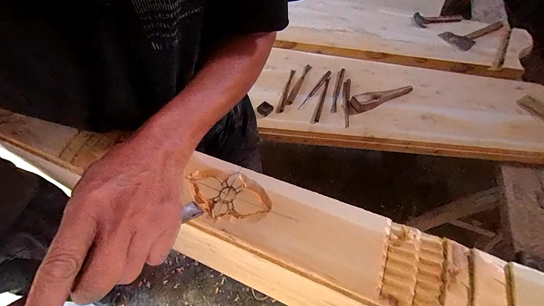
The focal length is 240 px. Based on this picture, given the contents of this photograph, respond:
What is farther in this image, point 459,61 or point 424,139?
point 459,61

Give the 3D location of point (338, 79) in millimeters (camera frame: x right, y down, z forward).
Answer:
(303, -336, 1090)

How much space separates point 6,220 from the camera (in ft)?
1.628

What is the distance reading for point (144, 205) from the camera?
19.8cm

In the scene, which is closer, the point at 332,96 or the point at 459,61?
the point at 332,96

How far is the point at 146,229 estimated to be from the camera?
19.6 cm

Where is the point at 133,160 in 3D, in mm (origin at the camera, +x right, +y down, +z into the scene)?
(-128, 7, 219)

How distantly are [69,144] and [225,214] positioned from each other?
0.845 ft

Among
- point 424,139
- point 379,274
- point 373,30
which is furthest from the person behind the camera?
point 373,30

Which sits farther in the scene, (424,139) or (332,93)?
(332,93)

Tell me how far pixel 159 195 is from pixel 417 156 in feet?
4.974

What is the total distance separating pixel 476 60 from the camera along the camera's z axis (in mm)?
1204

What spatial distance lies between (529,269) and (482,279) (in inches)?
1.51

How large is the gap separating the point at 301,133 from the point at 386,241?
2.300ft

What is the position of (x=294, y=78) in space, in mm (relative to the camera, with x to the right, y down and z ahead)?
(100, -329, 1055)

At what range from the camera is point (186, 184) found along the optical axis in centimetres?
27.0

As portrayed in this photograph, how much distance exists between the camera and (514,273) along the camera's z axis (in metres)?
0.190

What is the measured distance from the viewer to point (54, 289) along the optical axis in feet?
0.515

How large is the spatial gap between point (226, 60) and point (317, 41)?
1096 millimetres

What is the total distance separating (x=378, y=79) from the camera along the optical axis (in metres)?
1.107

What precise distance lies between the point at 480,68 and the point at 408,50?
423mm

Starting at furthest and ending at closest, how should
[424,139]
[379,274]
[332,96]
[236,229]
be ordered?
[332,96], [424,139], [236,229], [379,274]

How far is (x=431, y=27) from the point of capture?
122.1 centimetres
